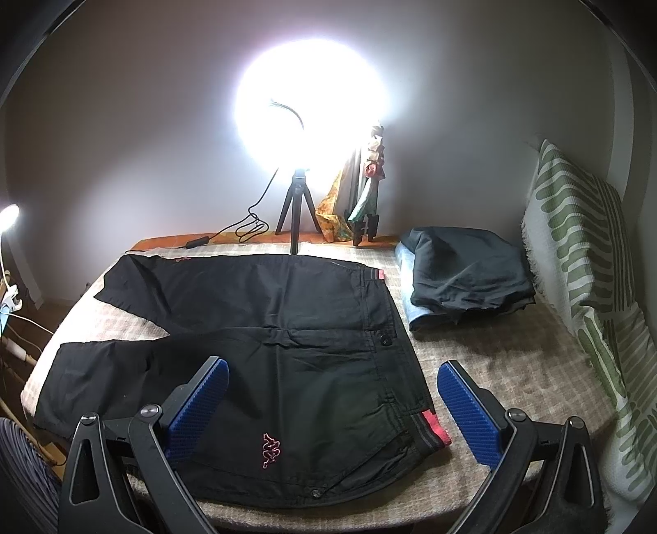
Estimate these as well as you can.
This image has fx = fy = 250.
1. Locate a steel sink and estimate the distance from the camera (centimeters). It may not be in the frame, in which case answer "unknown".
unknown
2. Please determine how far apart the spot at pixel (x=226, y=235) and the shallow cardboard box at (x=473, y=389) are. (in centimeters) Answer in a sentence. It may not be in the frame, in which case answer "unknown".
unknown
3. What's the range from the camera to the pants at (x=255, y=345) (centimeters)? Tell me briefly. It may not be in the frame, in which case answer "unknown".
About 33 cm.
